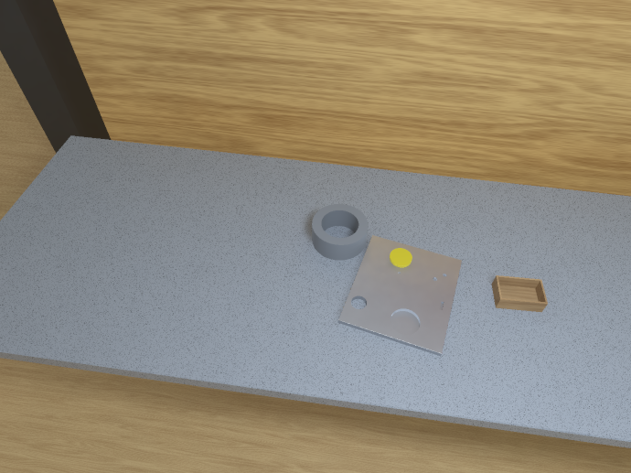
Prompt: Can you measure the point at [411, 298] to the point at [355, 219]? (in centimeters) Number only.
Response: 20.4

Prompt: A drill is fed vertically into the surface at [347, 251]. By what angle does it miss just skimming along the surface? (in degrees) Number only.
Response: 0

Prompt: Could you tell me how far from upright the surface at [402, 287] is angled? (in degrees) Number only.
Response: 90

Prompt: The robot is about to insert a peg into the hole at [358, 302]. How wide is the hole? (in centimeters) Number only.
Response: 2.9

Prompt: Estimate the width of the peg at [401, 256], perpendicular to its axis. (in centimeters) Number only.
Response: 4.5

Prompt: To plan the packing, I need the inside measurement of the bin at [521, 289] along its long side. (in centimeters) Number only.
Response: 8.0

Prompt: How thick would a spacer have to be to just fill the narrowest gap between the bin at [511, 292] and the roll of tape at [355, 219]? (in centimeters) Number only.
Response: 26.1

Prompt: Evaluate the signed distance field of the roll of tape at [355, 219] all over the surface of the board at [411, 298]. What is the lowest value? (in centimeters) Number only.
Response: 0.7

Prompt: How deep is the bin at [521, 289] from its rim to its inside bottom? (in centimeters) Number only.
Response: 2.6

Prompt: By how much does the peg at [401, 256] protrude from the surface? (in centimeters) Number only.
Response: 0.7

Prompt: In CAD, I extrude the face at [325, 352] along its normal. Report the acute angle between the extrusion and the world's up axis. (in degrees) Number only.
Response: 0

